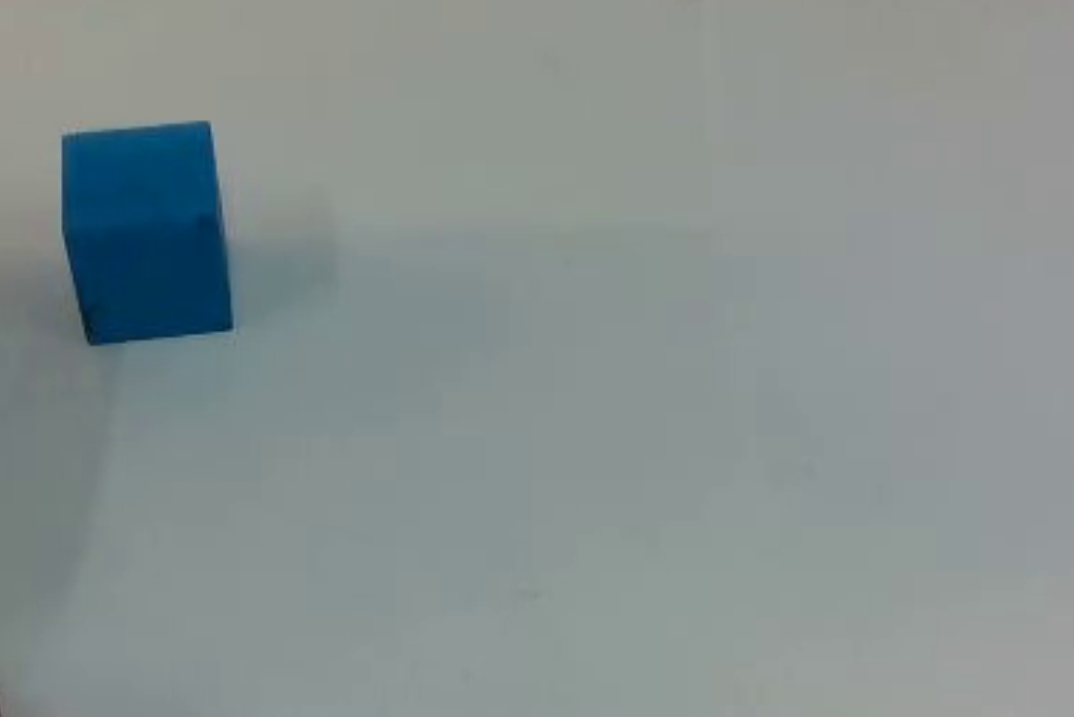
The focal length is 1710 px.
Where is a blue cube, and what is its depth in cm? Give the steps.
Location: (144, 189)
Edges: (133, 130), (154, 334)
Size in the image = √((154 - 133)² + (334 - 130)²) = 205 px
Physical size ≈ 6.6 cm
Distance from the camera = focal length · physical size / size in the image = 1710 · 6.6 / 205 = 55.1 cm
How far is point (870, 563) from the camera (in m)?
0.499
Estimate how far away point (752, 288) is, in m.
0.579
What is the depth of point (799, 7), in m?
0.686
